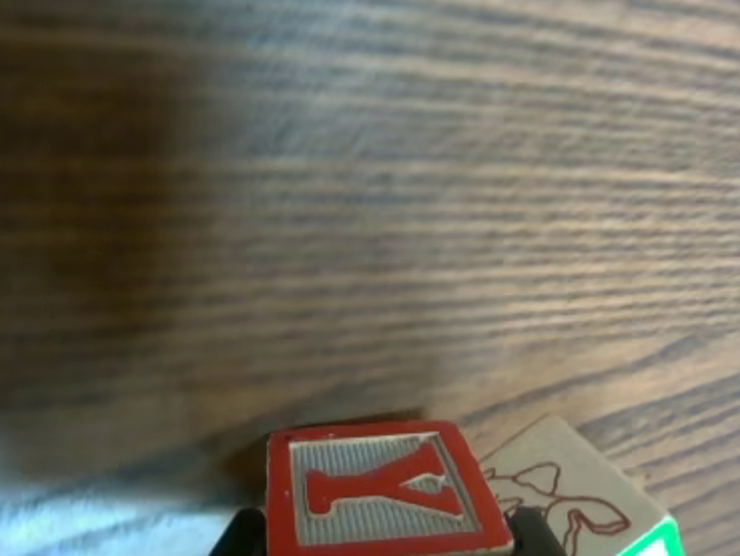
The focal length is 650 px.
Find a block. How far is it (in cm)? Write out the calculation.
Position in the image: (390, 542)
Edges: (269, 548), (510, 548)
Apparent span = 510 − 269 = 241 px
Physical span ≈ 2.9 cm
Depth = focal length × physical span ÷ apparent span = 650 × 2.9 ÷ 241 = 7.8 cm
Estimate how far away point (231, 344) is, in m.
0.09
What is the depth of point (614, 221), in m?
0.11
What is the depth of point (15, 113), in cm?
7.1
